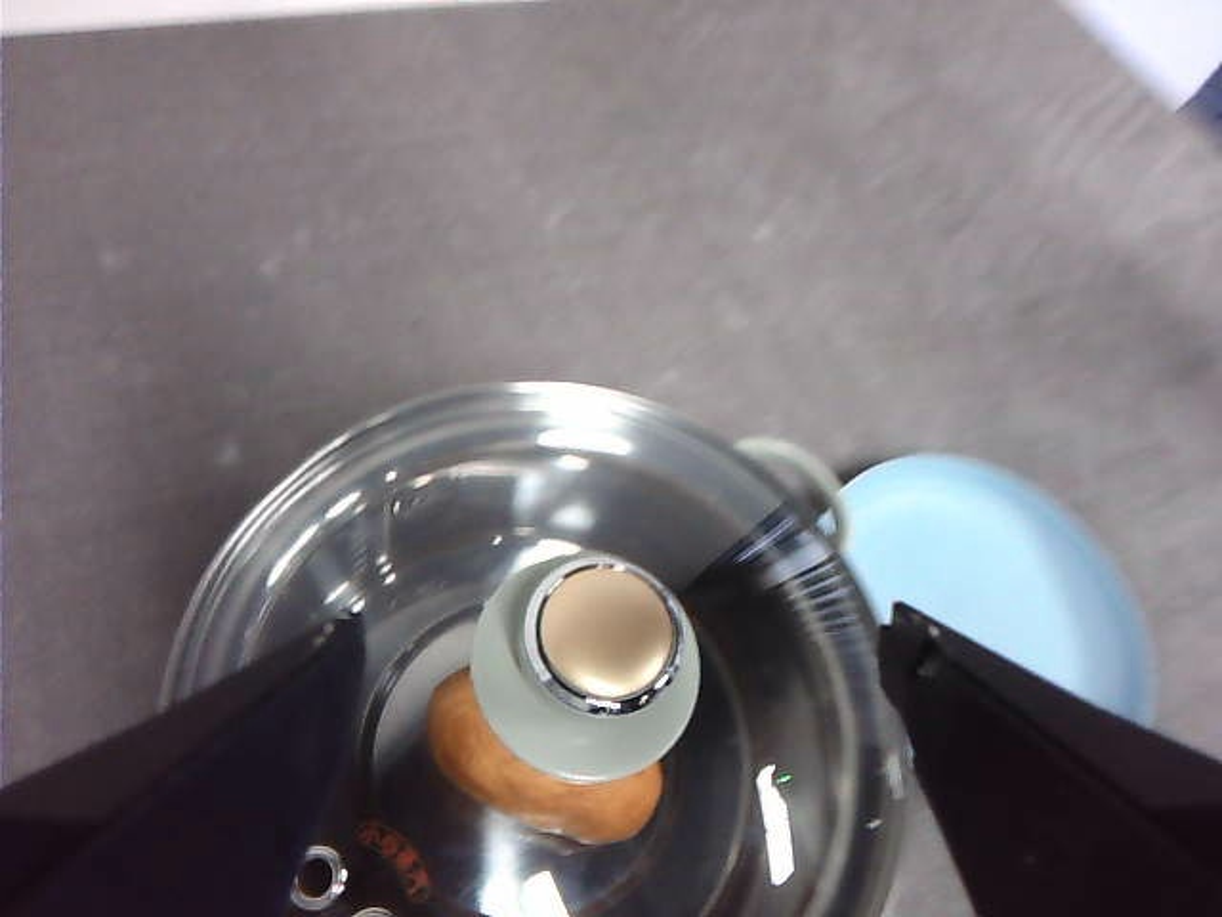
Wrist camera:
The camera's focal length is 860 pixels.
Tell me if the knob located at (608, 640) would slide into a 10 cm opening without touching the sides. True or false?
true
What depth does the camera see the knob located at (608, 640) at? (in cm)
24.7 cm
